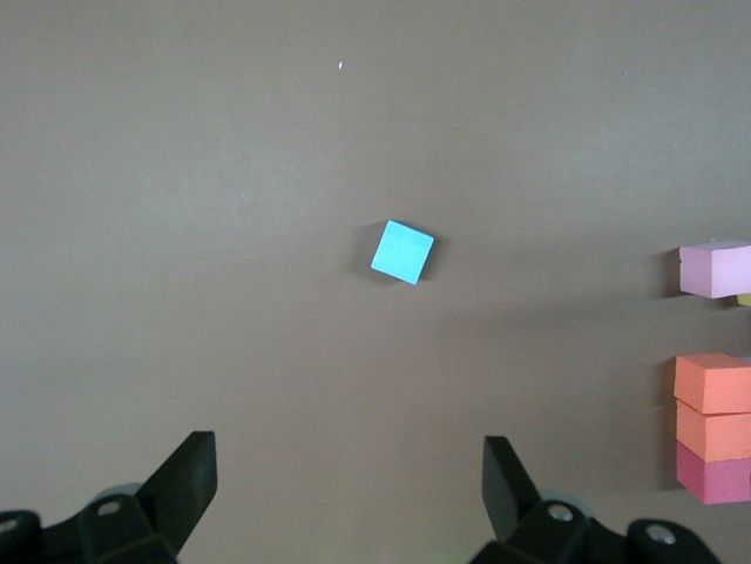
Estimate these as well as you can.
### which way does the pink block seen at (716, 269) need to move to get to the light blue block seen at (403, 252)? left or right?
left

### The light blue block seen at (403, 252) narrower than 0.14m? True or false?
true

